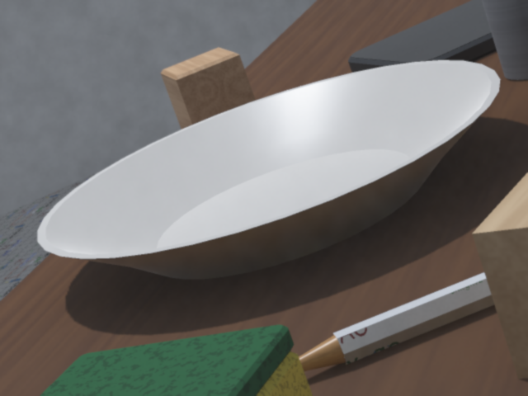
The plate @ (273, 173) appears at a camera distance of 552 mm.
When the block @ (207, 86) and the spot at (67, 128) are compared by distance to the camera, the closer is the block @ (207, 86).
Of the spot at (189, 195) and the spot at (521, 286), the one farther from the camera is the spot at (189, 195).
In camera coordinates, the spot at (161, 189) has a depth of 553 mm.
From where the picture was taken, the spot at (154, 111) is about 4210 mm away.
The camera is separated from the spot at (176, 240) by 513 mm.
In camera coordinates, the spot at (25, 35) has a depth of 4029 mm.
